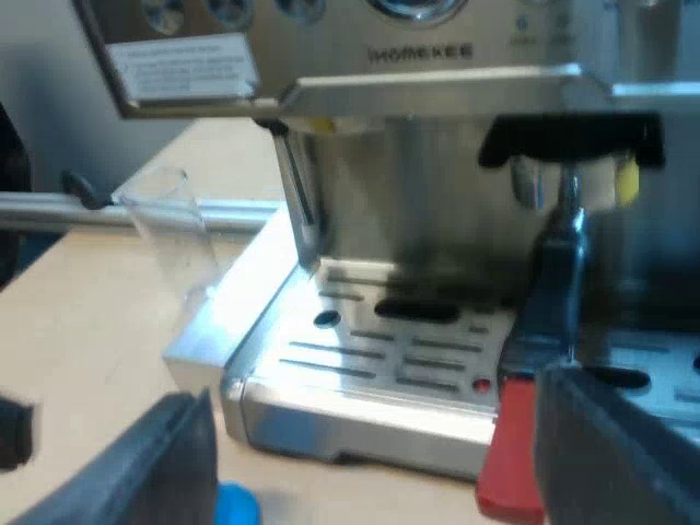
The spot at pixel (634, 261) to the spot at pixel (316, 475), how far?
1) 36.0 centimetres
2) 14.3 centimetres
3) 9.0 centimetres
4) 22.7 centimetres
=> 4
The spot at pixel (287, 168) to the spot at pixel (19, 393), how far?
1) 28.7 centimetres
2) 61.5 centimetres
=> 1
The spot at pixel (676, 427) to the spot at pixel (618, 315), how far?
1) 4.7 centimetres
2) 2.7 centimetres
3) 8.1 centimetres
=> 3
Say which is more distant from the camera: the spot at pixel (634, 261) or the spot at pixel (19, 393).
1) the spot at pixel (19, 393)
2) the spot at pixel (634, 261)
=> 1
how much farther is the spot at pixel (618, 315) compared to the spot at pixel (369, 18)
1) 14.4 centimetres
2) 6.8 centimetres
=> 1
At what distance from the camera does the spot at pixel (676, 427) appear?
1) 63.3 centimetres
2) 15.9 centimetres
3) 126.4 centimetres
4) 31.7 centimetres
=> 4
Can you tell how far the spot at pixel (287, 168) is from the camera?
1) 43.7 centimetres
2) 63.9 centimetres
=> 1
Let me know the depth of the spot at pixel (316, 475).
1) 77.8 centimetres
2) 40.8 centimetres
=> 2
